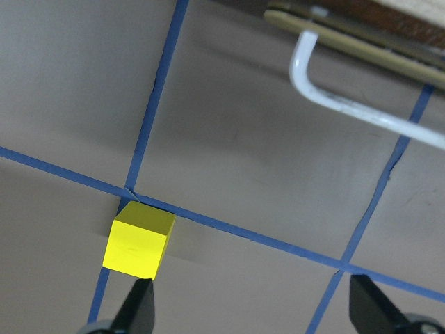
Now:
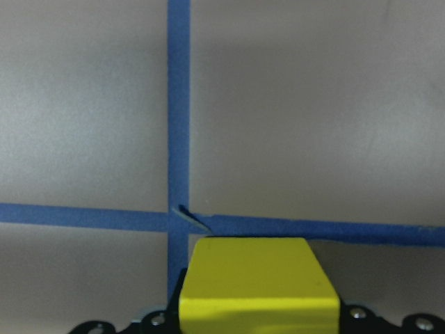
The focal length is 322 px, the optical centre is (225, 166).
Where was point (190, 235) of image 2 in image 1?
[134, 199]
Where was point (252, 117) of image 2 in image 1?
[177, 153]
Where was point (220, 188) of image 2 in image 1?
[154, 180]
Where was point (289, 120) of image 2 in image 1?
[193, 159]
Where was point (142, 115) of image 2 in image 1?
[125, 137]
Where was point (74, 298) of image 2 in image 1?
[68, 215]
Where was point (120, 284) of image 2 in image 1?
[93, 214]
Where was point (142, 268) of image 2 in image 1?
[107, 209]
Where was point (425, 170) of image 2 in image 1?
[248, 196]
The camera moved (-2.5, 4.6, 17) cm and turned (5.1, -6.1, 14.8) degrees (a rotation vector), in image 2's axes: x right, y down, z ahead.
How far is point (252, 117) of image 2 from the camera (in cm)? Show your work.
In image 1: (177, 153)
Lens distortion: small
Corrected for the turn = (177, 153) rotated by (-5.1, 6.1, -14.8) degrees = (213, 190)
Disparity in y = 190 - 117 = 73 px
Pixels from centre = 190 - 166 = 24 px
Depth = (focal length * move down - pixels from centre * move ahead) / disparity = (322 * 4.6 - 24 * 17) / 73 = (1481.2 - 408) / 73 = 1073.2 / 73 = 14.7 cm
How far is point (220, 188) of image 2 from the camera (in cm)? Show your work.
In image 1: (154, 180)
Lens distortion: small
Corrected for the turn = (154, 180) rotated by (-5.1, 6.1, -14.8) degrees = (198, 221)
Disparity in y = 221 - 188 = 33 px
Pixels from centre = 221 - 166 = 55 px
Depth = (focal length * move down - pixels from centre * move ahead) / disparity = (322 * 4.6 - 55 * 17) / 33 = (1481.2 - 935) / 33 = 546.2 / 33 = 16.6 cm
